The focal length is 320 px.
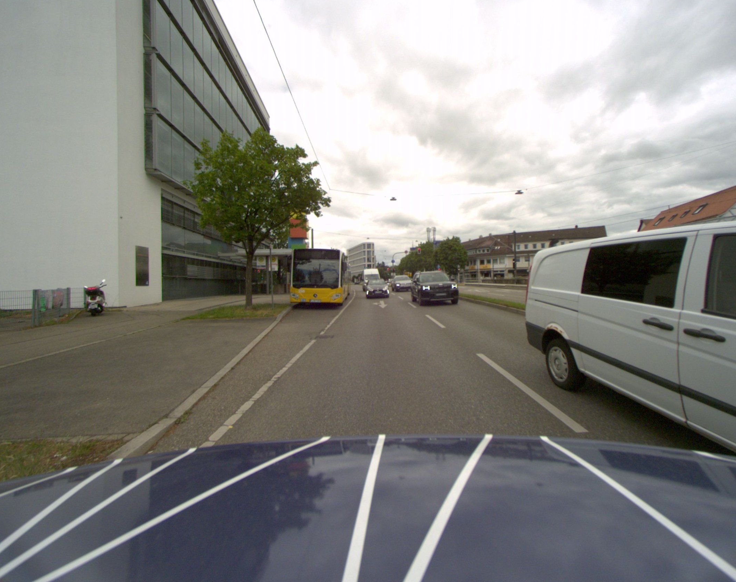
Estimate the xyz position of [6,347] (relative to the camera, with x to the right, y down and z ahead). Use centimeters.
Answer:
(-834, 129, 779)

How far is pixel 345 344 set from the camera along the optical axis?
8.19 metres

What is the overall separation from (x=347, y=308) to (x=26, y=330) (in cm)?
1204

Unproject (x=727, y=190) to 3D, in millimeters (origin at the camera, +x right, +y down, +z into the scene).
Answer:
(44400, -12353, 36320)

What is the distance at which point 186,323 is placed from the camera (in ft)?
37.2

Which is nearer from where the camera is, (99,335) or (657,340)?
(657,340)

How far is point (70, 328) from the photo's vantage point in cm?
1027

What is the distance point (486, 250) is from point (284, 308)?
7096 centimetres

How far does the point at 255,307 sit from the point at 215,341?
7.60 m

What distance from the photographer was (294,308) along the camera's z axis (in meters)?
16.0

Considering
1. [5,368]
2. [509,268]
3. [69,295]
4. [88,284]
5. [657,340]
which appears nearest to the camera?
[657,340]

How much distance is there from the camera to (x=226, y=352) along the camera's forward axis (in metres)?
7.29

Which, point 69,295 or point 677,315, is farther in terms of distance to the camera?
point 69,295

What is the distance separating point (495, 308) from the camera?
512 inches

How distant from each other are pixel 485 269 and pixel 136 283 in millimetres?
73819

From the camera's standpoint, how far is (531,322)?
452cm

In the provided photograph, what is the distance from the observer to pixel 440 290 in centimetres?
1507

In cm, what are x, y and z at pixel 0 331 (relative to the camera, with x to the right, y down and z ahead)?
(-1198, 129, 1098)

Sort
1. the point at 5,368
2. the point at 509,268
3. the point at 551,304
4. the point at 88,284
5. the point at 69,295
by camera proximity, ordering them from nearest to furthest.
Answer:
the point at 551,304 → the point at 5,368 → the point at 69,295 → the point at 88,284 → the point at 509,268

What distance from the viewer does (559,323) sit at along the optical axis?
380 cm

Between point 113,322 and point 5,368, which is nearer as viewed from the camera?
point 5,368

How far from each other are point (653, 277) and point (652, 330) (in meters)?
0.45

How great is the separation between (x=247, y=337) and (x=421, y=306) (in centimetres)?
909
